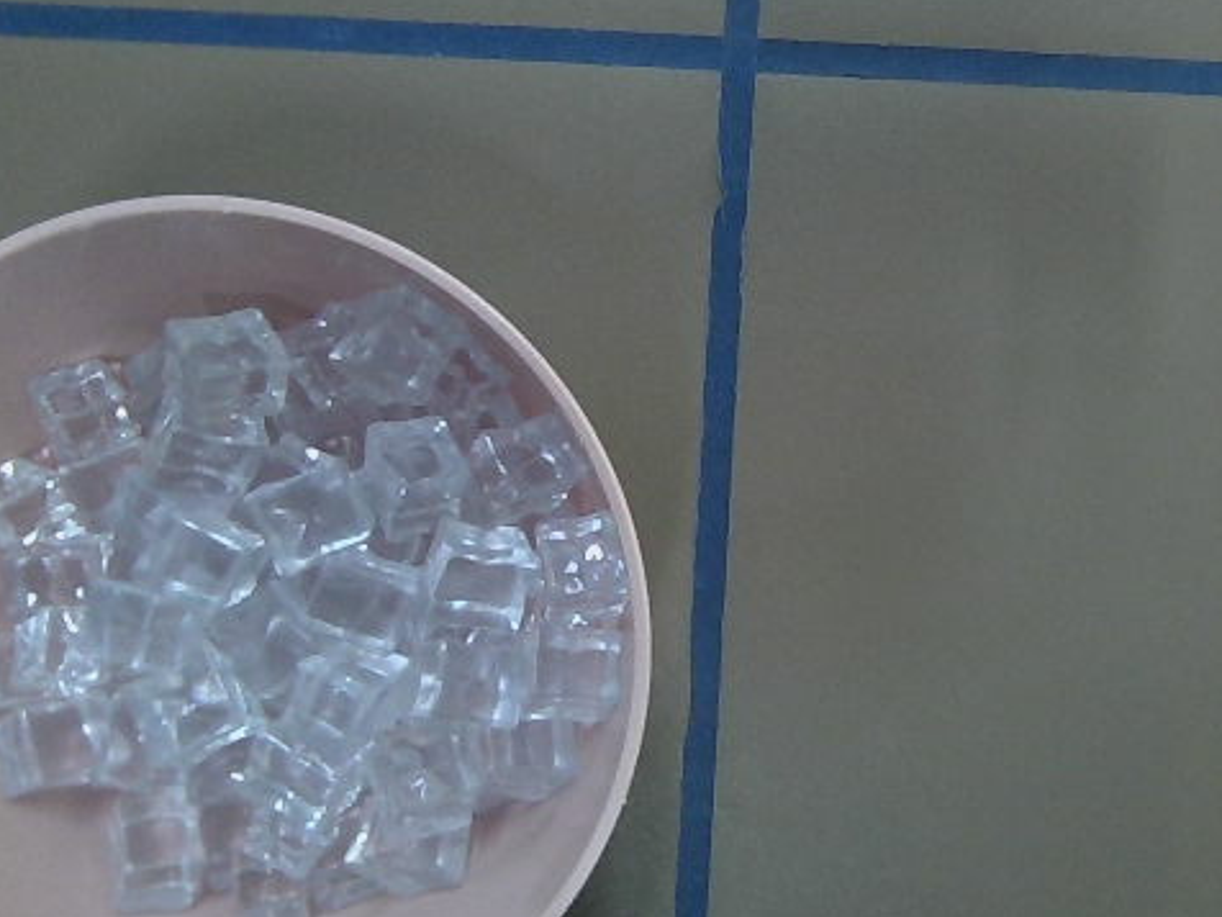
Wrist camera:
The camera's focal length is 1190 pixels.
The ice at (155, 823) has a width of 2.4 centimetres.
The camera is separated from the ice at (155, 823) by 31.9 centimetres.
